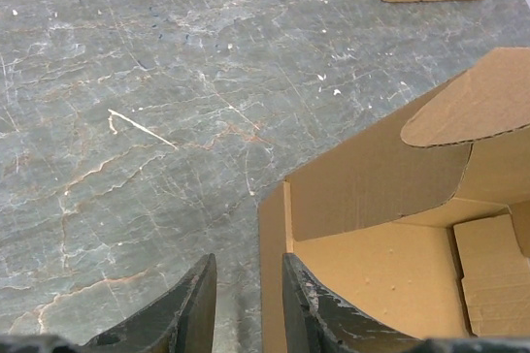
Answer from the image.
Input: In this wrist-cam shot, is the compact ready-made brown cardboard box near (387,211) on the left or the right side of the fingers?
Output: right
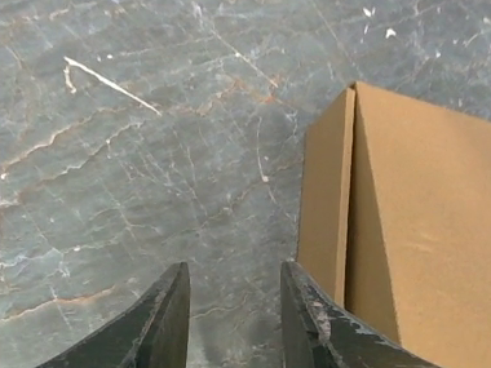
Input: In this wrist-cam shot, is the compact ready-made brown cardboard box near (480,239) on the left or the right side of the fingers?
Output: right
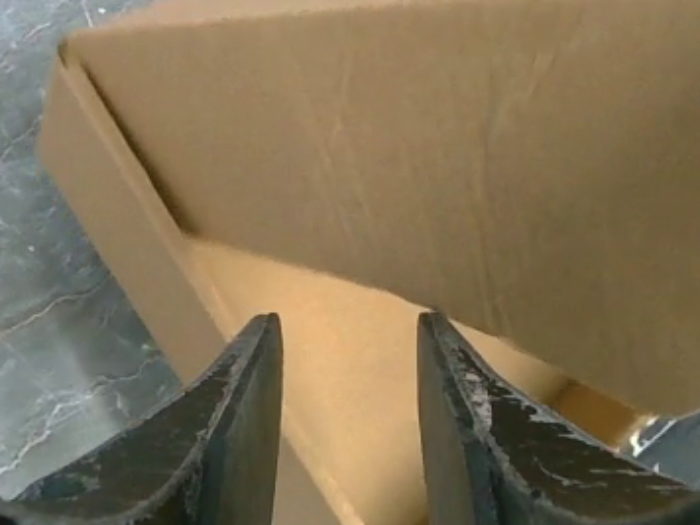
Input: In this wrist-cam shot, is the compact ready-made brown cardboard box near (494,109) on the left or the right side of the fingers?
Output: right
